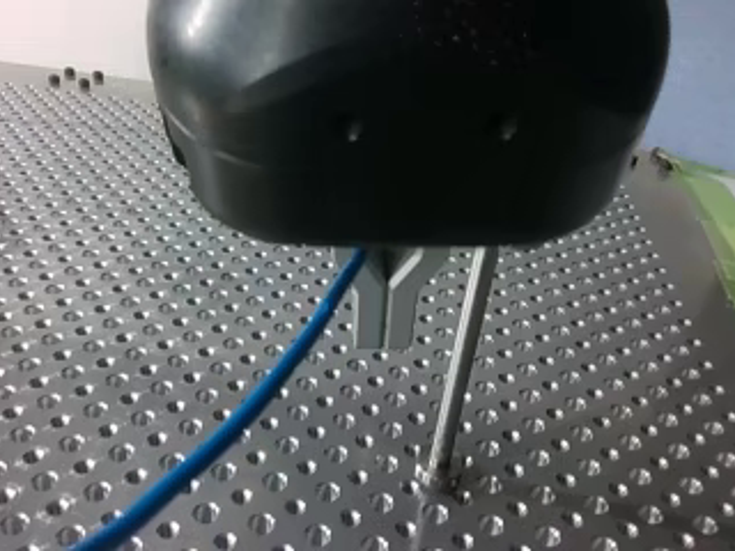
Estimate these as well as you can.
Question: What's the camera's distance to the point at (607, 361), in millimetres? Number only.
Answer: 357

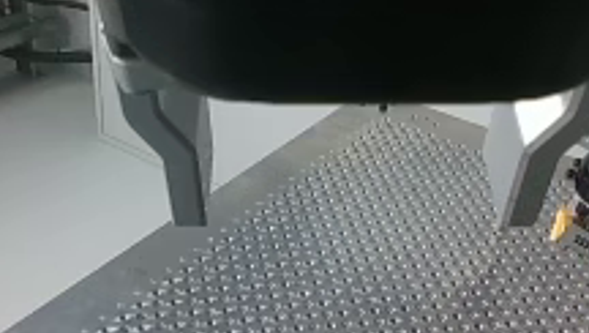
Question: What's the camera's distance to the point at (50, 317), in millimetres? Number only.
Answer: 677

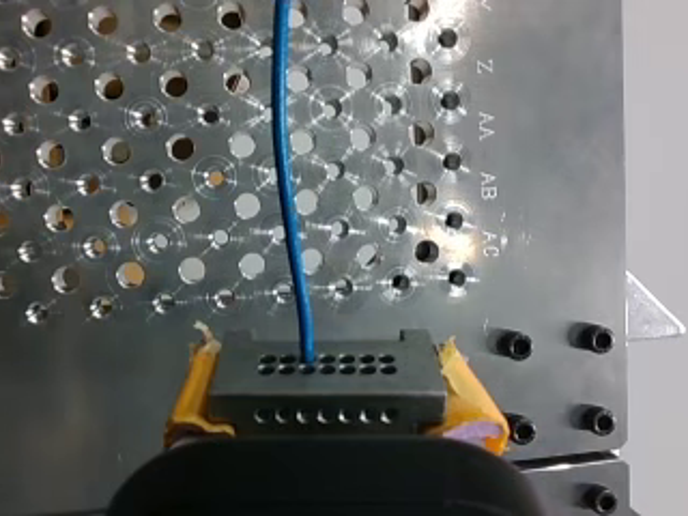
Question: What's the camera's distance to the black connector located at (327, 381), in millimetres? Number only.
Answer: 105

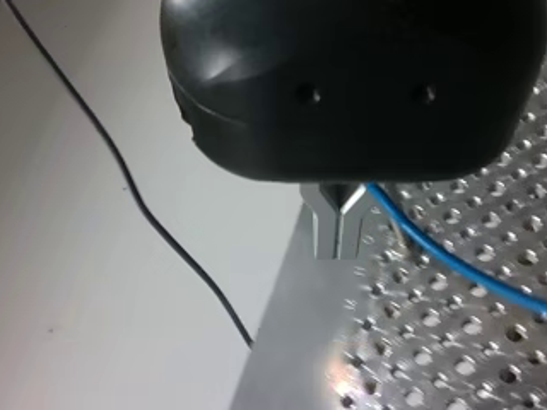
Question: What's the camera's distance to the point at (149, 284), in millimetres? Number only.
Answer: 1155

